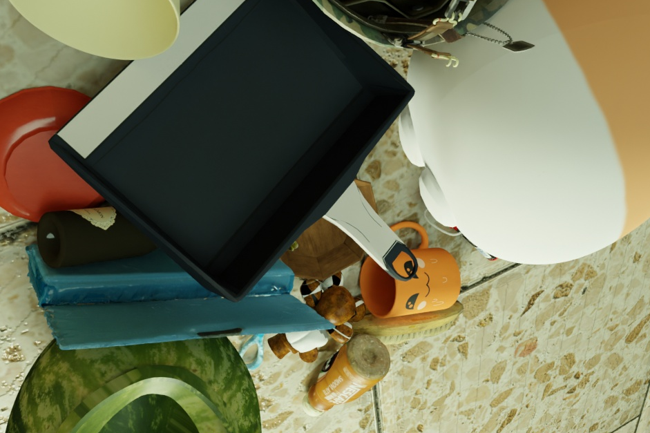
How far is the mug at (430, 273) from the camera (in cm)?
77.1
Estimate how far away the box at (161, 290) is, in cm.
55.7
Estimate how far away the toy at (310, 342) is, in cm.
72.7
